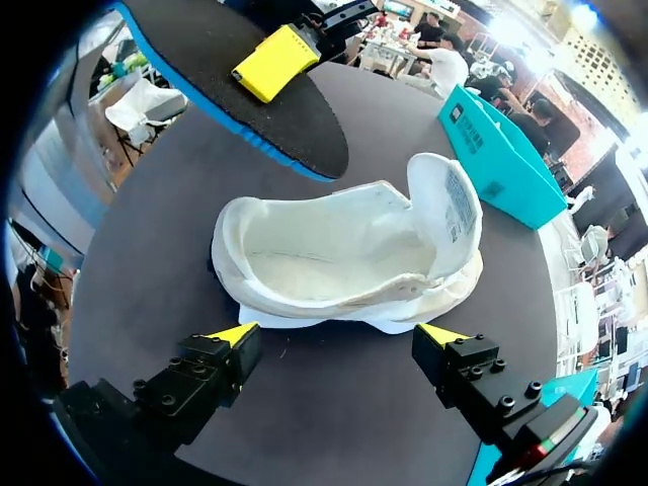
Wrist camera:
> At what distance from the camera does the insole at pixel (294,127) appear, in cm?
8.0 cm
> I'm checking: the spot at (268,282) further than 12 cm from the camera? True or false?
True
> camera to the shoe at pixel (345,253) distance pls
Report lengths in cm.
18.6 cm
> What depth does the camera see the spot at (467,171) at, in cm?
38.5 cm
